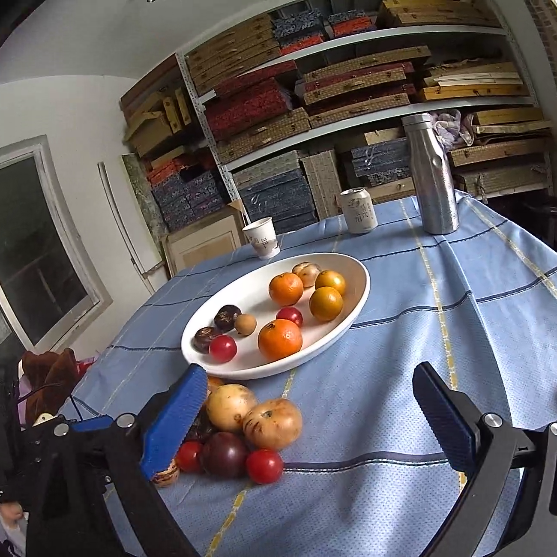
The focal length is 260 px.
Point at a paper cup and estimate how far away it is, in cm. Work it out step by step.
Pixel: (260, 232)
Endpoints: (251, 244), (275, 234)
Apparent size = √((275 - 251)² + (244 - 234)²) = 26 px
Real size ≈ 5.9 cm
Distance = focal length · real size / apparent size = 260 · 5.9 / 26 = 59.0 cm
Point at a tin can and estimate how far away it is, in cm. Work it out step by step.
Pixel: (355, 202)
Endpoints: (343, 214), (373, 206)
Apparent size = √((373 - 343)² + (214 - 206)²) = 31 px
Real size ≈ 6.3 cm
Distance = focal length · real size / apparent size = 260 · 6.3 / 31 = 52.8 cm
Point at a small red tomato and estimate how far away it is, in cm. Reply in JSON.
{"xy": [265, 465], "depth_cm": 15.2}
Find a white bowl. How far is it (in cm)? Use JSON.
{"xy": [248, 292], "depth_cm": 42.4}
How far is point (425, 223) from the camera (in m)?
0.43
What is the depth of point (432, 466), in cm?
12.8
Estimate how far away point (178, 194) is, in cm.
151.3
